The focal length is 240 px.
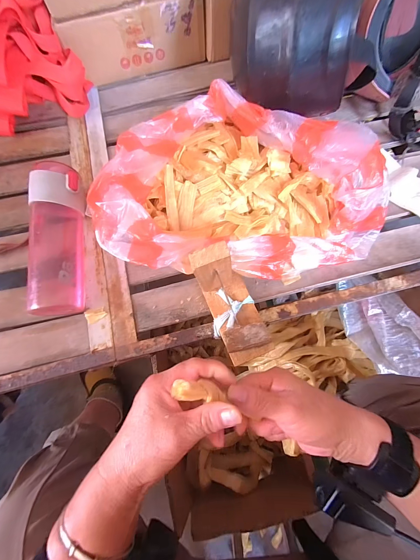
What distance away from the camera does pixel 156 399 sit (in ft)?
0.683

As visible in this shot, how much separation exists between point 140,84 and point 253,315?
0.528 metres

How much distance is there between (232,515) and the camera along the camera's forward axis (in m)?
0.370

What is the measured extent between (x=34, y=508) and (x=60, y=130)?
0.579 metres

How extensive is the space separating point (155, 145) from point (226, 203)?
11.9 centimetres

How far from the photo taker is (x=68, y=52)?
0.421 m

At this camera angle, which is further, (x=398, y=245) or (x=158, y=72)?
(x=158, y=72)

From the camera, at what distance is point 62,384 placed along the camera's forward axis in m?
0.644

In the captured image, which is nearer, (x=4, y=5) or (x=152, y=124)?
(x=152, y=124)

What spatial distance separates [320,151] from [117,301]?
13.47 inches

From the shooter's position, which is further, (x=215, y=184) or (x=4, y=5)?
(x=4, y=5)

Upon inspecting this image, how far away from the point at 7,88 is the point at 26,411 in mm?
711

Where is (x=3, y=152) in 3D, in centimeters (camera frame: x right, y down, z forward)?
(-38.2, -23.5, 44.7)

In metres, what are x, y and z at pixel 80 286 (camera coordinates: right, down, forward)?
(-0.192, 0.009, 0.360)

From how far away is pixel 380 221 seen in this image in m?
0.341

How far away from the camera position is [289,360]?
1.523 ft

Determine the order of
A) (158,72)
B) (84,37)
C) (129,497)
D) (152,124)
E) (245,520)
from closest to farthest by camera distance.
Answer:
(129,497), (152,124), (245,520), (84,37), (158,72)

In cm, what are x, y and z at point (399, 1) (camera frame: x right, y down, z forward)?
(33.8, -49.7, 43.1)

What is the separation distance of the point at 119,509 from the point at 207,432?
8.9 centimetres

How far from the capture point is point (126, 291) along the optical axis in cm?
37.0

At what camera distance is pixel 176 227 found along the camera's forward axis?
35.6cm

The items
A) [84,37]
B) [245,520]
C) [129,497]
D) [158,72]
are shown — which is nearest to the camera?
[129,497]

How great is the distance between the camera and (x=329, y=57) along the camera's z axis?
289mm
